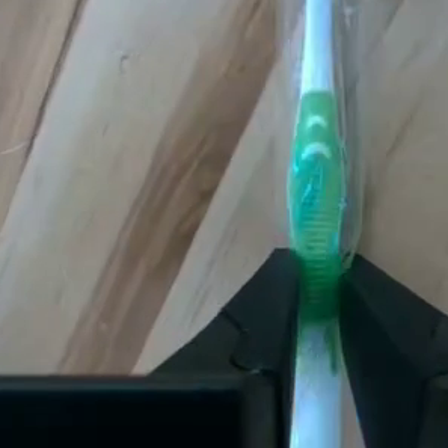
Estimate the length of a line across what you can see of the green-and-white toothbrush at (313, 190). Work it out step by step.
Physical span ≈ 1.2 cm
Endpoints: (287, 190), (344, 190)
Span in pixels = 344 - 287 = 57 px
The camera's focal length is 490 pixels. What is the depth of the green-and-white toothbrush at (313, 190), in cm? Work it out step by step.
Distance from the camera = focal length * physical span / span in pixels = 490 * 1.2 / 57 = 10.3 cm
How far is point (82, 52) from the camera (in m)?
0.113
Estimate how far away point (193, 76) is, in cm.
11.1
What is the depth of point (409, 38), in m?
0.106
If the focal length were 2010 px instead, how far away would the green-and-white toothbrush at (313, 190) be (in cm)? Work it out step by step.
Distance from the camera = focal length * physical span / span in pixels = 2010 * 1.2 / 57 = 42.3 cm
